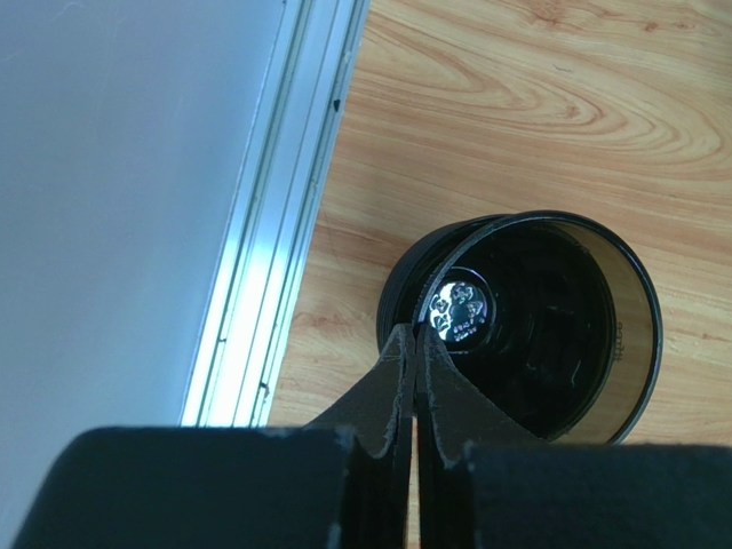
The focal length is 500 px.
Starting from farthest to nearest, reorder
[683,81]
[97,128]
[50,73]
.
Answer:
[683,81] > [97,128] > [50,73]

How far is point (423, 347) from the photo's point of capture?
121 millimetres

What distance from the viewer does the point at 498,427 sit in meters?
0.077

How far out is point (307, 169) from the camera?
1.054 feet

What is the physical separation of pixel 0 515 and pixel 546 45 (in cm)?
35.0

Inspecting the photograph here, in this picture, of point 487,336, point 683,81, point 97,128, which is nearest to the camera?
point 97,128

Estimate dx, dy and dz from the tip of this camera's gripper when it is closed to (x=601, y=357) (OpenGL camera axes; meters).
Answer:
(0.072, -0.011, -0.027)

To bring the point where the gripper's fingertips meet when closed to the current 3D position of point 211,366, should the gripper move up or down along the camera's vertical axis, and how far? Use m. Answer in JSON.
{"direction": "down", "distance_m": 0.044}

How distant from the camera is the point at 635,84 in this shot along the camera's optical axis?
0.985ft

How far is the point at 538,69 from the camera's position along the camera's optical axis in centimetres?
30.1

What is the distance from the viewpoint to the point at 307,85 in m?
0.327

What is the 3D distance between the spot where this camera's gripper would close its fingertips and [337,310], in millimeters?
156

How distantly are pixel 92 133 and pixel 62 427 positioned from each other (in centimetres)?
11.4

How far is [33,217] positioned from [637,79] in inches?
12.88

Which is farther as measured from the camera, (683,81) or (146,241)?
(683,81)

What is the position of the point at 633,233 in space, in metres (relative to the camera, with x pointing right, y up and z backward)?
(0.172, 0.026, -0.300)

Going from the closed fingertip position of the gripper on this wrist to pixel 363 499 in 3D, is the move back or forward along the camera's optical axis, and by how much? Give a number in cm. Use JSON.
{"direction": "back", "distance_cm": 10.5}

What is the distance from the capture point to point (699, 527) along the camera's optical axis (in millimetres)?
27

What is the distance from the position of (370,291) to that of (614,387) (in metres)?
0.162

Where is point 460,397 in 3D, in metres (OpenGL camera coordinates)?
(0.017, -0.023, -0.089)

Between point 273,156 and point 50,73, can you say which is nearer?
point 50,73

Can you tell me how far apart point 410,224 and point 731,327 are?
0.733 feet

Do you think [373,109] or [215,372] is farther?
[215,372]

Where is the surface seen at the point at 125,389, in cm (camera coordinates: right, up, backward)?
(-11.7, -5.6, -25.4)

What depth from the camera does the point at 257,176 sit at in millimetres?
342

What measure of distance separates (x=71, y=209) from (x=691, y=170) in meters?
0.337

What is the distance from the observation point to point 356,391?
0.094 metres
